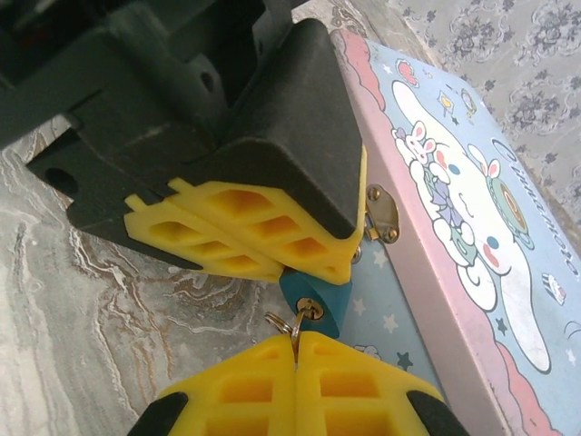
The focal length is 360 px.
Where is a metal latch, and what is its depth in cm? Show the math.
Position in the image: (382, 217)
Edge pixels: (382, 187), (382, 240)
Apparent size = 240 − 187 = 53 px
Real size ≈ 1.8 cm
Distance from the camera = focal length × real size ÷ apparent size = 360 × 1.8 ÷ 53 = 12.2 cm
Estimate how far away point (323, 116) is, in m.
0.071
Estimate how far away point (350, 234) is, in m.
0.075
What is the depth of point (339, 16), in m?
0.347
